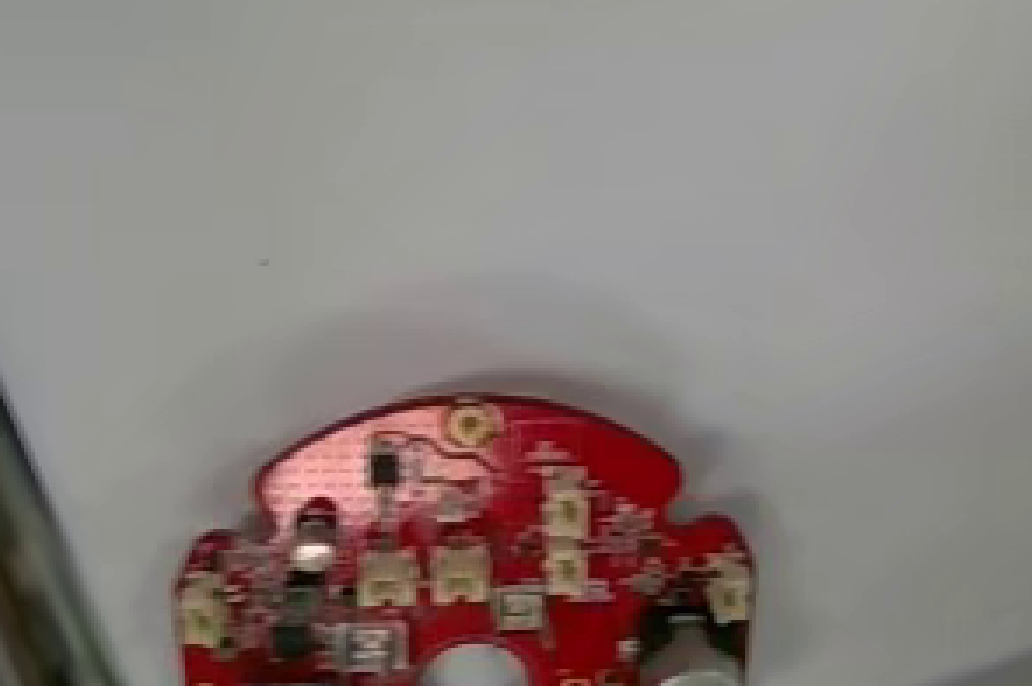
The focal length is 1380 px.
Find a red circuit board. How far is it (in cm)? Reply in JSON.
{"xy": [561, 586], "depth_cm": 21.5}
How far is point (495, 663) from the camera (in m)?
0.226
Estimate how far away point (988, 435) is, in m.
0.236
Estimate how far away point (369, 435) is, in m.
0.206
